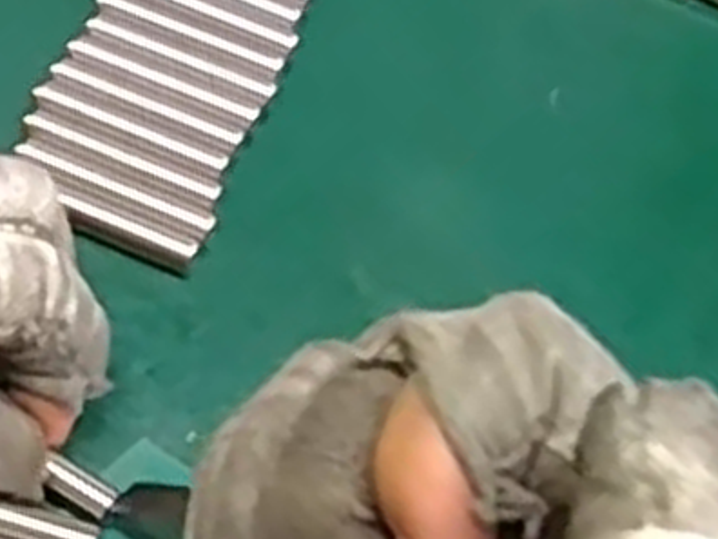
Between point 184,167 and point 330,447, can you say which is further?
point 184,167

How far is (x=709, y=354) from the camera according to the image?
31.7cm

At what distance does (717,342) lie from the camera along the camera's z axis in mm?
320

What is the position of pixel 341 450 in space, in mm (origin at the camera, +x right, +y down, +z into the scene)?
(-2, 24, 191)

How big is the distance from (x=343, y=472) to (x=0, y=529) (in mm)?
106

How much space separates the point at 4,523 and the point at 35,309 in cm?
4.5

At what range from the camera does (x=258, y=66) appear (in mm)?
333

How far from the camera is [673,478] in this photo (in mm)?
152

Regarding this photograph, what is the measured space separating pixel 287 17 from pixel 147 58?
36 mm

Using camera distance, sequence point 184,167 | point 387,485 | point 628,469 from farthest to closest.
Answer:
point 184,167
point 387,485
point 628,469

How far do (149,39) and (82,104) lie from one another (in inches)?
0.99

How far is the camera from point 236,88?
1.082 ft

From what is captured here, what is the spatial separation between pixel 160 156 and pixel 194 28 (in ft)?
0.125

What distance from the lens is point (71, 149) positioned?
31.8cm

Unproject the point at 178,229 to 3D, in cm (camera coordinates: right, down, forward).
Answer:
(-3.9, -0.9, 30.9)

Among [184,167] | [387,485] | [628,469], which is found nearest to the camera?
[628,469]

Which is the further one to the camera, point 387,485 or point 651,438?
point 387,485

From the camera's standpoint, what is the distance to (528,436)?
0.177 metres

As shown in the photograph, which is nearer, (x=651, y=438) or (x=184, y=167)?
(x=651, y=438)

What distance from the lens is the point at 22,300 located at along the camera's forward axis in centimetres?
25.3

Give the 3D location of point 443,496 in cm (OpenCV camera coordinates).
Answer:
(1.0, 2.8, 17.7)

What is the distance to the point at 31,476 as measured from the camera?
0.890 ft

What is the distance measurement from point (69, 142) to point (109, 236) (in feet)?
0.093
